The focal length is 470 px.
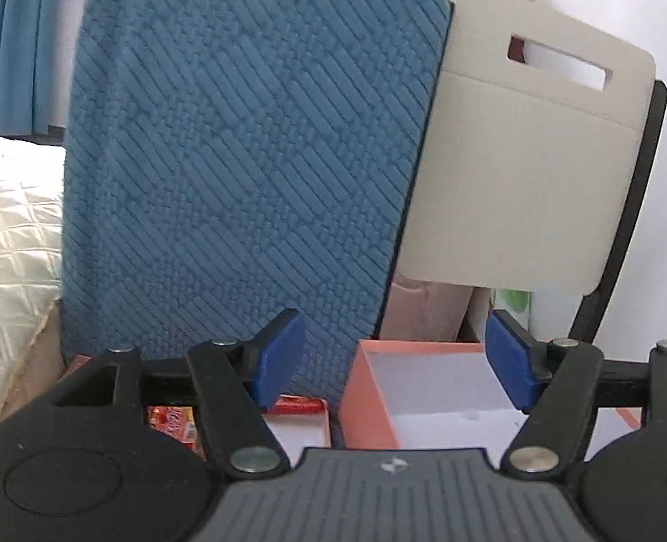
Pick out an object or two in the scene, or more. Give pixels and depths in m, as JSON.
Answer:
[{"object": "open salmon-coloured box", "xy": [372, 400], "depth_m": 0.430}, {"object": "blue textured cushion", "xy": [246, 142], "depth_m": 0.387}]

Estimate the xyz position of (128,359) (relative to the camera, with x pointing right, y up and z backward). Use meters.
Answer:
(-0.045, -0.020, -0.095)

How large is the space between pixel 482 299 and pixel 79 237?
870mm

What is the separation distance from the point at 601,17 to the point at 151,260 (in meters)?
0.944

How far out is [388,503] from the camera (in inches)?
2.15

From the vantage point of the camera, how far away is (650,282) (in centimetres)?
63.1

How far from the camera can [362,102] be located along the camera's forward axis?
37.9cm

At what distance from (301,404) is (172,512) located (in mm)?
467

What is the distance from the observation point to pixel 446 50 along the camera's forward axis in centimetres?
40.1

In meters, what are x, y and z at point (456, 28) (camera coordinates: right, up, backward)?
(0.114, 0.232, -0.395)

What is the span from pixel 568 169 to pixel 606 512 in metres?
0.496

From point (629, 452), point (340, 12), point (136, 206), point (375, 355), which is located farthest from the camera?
point (375, 355)

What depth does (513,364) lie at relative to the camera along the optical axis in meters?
0.109

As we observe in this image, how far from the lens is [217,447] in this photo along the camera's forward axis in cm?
6.8

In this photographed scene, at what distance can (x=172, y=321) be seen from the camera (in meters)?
0.453

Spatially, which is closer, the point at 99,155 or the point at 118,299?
the point at 99,155

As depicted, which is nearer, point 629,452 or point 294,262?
point 629,452

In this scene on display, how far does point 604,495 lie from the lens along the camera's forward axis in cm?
4.9
